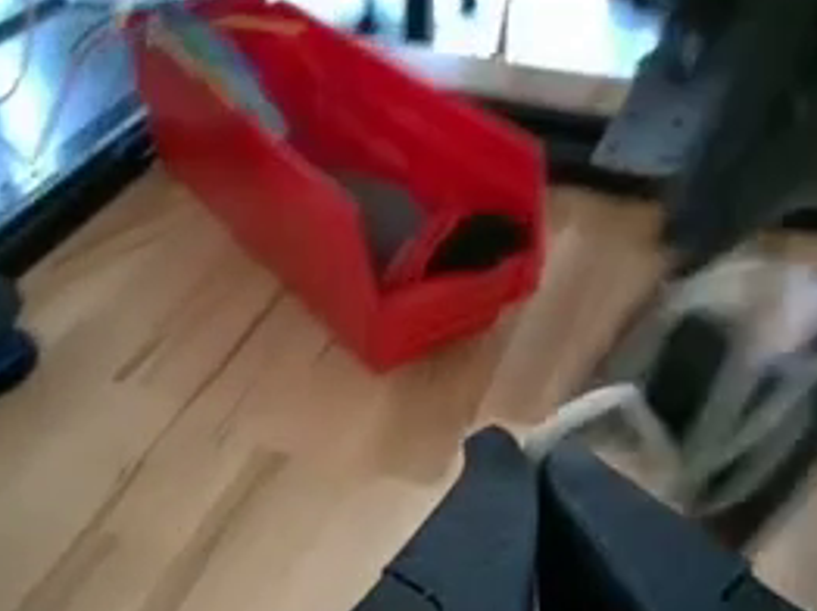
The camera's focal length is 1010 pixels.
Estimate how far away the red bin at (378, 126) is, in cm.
56.4
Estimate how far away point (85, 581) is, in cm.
40.3
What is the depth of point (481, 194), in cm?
52.8
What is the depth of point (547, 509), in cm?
8.8
